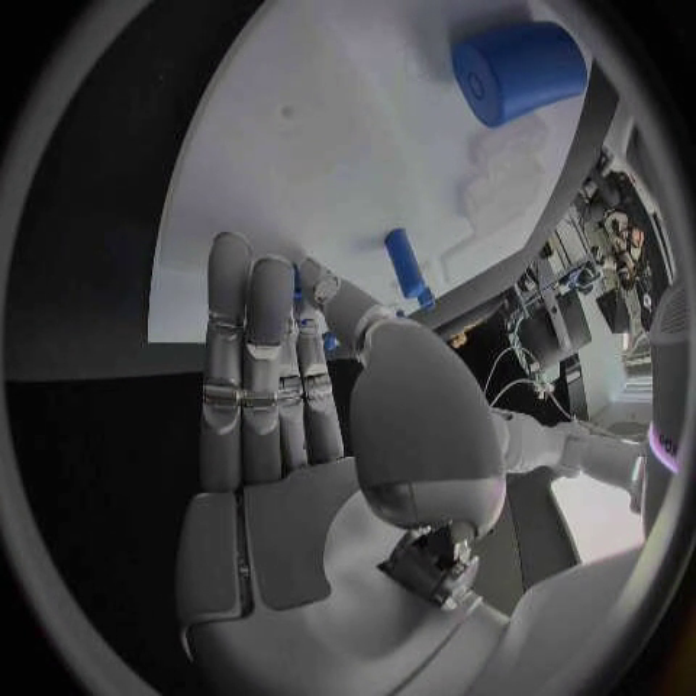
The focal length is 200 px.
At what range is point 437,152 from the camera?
82 millimetres

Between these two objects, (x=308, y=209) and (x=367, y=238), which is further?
(x=367, y=238)

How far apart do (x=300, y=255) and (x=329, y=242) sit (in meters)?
0.021

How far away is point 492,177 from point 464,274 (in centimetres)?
19.1

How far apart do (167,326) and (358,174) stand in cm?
16.3

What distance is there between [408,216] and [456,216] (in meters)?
0.053

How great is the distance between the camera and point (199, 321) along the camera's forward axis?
0.136 metres

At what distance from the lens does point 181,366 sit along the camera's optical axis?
0.733 ft

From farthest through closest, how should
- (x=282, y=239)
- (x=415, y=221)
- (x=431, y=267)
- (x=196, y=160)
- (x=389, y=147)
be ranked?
(x=431, y=267), (x=415, y=221), (x=282, y=239), (x=389, y=147), (x=196, y=160)

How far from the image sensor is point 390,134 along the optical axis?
0.228ft

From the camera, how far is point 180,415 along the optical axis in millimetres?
224

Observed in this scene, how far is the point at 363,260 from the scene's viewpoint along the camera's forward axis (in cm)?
15.5

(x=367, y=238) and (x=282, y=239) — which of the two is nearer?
(x=282, y=239)

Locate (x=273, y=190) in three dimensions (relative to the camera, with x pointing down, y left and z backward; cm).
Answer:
(-5.9, 3.3, -7.7)

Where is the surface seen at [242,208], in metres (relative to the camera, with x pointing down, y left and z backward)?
(-0.054, 0.048, -0.077)

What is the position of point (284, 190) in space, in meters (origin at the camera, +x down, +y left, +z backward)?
(-0.061, 0.028, -0.080)

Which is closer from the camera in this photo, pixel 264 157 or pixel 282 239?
pixel 264 157

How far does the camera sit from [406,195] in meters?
0.107

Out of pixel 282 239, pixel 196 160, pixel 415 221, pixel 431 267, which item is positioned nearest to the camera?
pixel 196 160

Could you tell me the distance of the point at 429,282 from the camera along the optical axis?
0.823 feet

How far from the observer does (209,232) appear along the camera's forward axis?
78 mm

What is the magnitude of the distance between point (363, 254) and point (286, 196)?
0.257ft

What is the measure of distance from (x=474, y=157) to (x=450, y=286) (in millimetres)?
238
